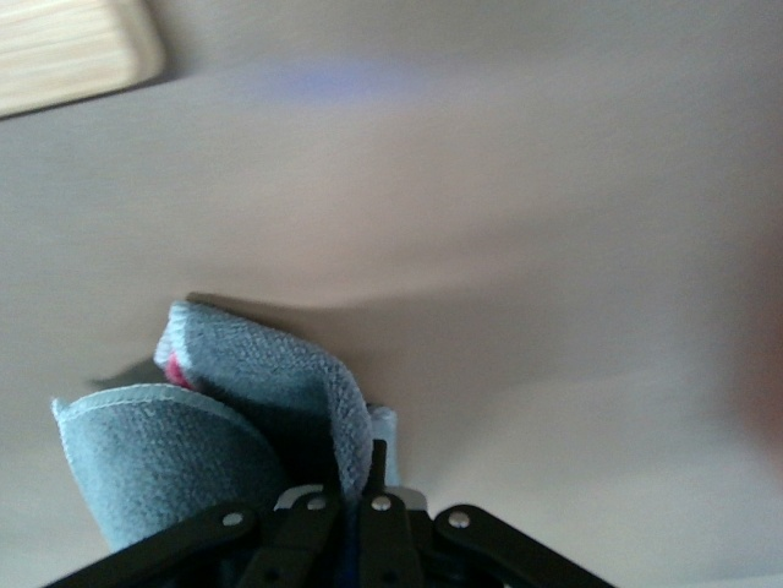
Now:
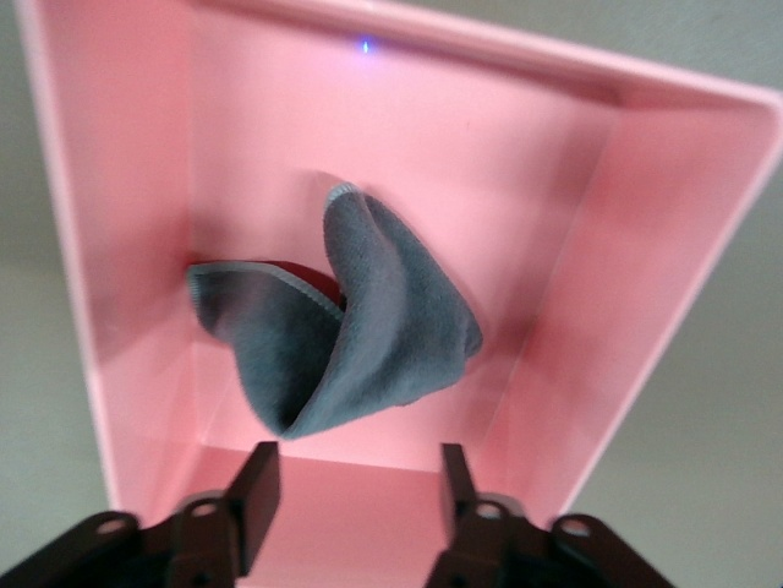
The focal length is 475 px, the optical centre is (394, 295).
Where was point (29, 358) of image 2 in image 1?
[632, 500]
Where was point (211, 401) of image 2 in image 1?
out of view
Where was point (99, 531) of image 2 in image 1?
on the gripper
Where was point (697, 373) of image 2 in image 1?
out of view
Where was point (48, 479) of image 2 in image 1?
out of view
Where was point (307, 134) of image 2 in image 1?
out of view
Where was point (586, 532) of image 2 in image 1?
on the gripper
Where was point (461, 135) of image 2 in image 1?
out of view
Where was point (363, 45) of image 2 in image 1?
out of view
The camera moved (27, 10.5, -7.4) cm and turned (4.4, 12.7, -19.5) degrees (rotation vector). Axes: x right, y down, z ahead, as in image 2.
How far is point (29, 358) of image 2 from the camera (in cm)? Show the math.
In image 1: (632, 500)
Lens distortion: small
Corrected for the turn = (632, 500) rotated by (-4.4, -12.7, 19.5) degrees = (437, 579)
Disparity in x = 437 - 29 = 408 px
Pixels from centre = 437 - 394 = 43 px
Depth = (focal length * move right - pixels from centre * move ahead) / disparity = (475 * 27 - 43 * (-7.4)) / 408 = (12825 - (-318.2)) / 408 = 13143.2 / 408 = 32.2 cm
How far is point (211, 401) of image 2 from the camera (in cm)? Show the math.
In image 1: out of view, so can't triangulate
Depth ~ 34.0 cm
